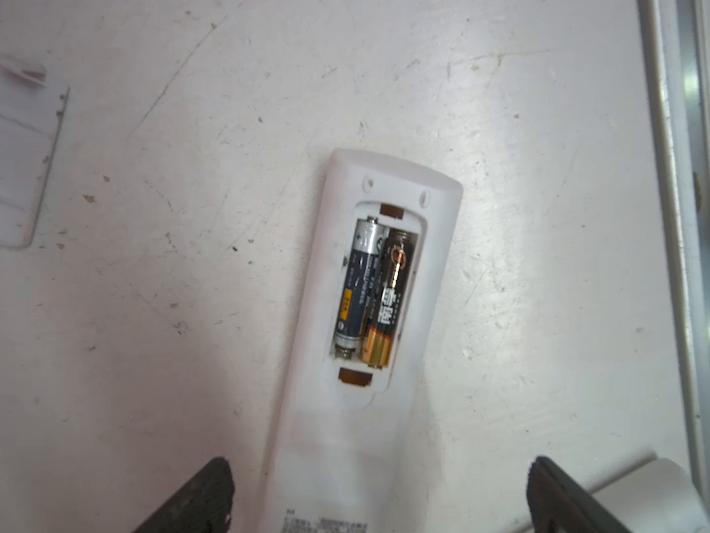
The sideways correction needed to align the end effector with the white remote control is 8 millimetres left.
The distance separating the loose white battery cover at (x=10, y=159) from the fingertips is 166 millimetres.
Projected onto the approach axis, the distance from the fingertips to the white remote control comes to 28 millimetres.
